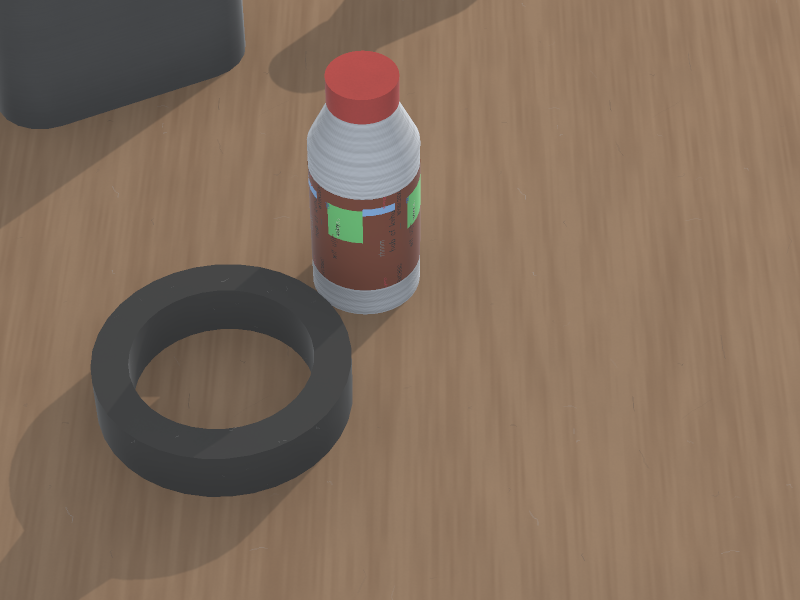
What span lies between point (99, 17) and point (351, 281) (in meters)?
0.178

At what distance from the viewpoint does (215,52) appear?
41.76 inches

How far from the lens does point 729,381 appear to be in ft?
3.076

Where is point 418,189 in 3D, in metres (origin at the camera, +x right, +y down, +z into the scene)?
(0.008, -0.046, 0.935)

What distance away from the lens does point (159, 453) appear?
88.4cm

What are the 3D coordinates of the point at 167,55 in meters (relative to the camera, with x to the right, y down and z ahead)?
(-0.109, -0.114, 1.048)

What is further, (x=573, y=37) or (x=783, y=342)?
(x=573, y=37)

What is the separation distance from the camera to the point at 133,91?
105.4cm

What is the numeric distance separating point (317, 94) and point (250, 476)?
0.791ft

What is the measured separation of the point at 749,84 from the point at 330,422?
0.972ft

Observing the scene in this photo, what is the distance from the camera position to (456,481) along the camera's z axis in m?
0.902

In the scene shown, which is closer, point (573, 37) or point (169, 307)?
point (169, 307)

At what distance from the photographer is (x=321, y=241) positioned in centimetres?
94.5

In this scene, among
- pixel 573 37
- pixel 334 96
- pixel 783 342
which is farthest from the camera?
pixel 573 37

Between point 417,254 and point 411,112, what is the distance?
0.115m

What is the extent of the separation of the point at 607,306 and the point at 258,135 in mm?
190

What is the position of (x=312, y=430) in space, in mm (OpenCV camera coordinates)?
(-35, 52, 892)

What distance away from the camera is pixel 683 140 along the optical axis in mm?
1039

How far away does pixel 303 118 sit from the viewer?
3.448 ft

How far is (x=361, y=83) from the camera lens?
89.3 cm

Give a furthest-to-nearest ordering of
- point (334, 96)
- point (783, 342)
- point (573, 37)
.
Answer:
point (573, 37) > point (783, 342) > point (334, 96)

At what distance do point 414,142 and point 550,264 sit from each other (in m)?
0.104
